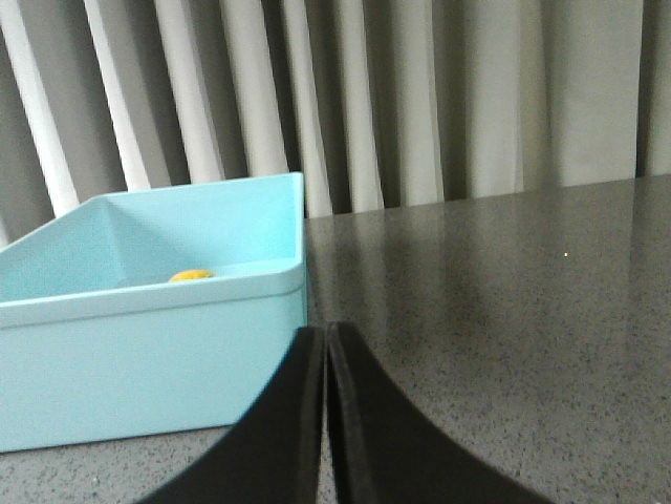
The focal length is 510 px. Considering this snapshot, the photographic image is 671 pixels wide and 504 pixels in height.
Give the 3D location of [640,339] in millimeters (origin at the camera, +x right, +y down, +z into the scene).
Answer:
(219, 80, 374)

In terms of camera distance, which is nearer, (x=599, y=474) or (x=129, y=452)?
(x=599, y=474)

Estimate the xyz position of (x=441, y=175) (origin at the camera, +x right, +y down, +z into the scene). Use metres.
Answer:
(0.159, -0.080, 0.775)

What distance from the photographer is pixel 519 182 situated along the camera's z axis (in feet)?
2.517

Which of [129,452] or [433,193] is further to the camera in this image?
[433,193]

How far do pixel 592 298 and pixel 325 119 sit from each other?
17.45 inches

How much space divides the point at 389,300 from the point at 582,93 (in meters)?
0.466

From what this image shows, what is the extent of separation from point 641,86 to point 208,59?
0.614 metres

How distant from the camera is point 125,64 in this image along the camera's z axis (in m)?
0.694

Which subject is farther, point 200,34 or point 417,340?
point 200,34

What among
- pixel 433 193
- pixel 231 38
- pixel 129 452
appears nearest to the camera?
pixel 129 452

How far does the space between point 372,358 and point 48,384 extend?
28.3 centimetres

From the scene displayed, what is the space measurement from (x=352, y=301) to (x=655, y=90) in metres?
0.568

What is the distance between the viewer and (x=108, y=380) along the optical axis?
30.7 centimetres

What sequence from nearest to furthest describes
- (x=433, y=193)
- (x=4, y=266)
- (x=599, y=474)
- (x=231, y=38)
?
(x=599, y=474)
(x=4, y=266)
(x=231, y=38)
(x=433, y=193)

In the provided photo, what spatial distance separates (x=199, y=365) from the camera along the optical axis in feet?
1.007

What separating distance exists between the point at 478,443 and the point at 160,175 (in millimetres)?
610

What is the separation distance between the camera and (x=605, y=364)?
34.8 centimetres

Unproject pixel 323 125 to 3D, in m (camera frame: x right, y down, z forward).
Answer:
(-0.019, -0.150, 0.749)

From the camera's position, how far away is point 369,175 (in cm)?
75.7

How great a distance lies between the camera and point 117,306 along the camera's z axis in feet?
0.954

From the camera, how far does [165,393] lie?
1.024ft

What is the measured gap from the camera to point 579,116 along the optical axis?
0.743 metres
